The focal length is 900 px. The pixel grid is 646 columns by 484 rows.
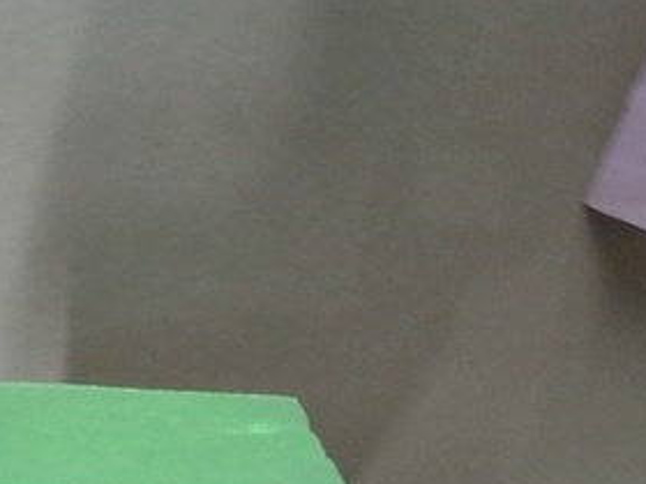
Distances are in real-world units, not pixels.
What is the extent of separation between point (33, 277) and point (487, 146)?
104 mm

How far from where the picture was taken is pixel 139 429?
0.452 ft

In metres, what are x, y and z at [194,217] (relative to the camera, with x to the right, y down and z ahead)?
(-0.028, -0.005, 0.195)

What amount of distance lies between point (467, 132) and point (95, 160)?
3.20 inches

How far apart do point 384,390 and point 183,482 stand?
97 millimetres

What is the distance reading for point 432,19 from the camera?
20.0 cm

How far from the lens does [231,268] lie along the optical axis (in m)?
0.197

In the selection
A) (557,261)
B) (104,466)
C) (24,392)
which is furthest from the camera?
(557,261)

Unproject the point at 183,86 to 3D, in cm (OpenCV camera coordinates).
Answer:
(-3.0, -3.3, 19.1)

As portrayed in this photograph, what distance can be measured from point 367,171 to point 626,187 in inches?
2.08

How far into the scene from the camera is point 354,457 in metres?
0.206

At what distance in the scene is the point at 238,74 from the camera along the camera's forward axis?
0.193 meters

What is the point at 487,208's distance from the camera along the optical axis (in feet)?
0.676

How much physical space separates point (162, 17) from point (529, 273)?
99mm

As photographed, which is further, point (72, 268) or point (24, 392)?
point (72, 268)

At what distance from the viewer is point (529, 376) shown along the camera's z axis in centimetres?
21.1

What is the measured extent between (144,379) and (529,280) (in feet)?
0.293

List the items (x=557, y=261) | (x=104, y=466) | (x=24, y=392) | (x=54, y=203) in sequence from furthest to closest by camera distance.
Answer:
(x=557, y=261), (x=54, y=203), (x=24, y=392), (x=104, y=466)

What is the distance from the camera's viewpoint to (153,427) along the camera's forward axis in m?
0.140

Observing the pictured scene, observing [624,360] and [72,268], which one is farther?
[624,360]

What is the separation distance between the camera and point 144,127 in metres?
0.191

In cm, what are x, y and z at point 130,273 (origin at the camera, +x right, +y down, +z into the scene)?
(-4.3, 0.7, 19.3)
